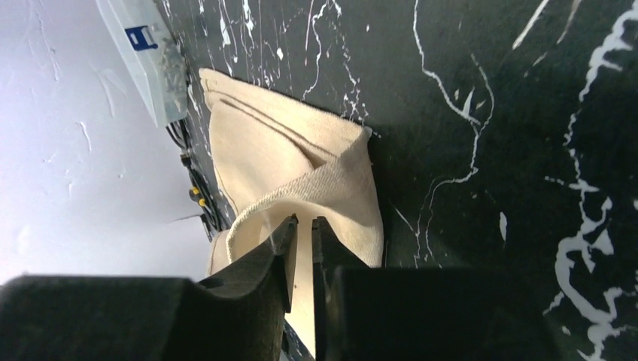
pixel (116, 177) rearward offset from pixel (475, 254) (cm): 52
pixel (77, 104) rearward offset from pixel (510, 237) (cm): 45
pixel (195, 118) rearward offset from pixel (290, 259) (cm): 32
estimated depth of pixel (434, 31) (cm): 10
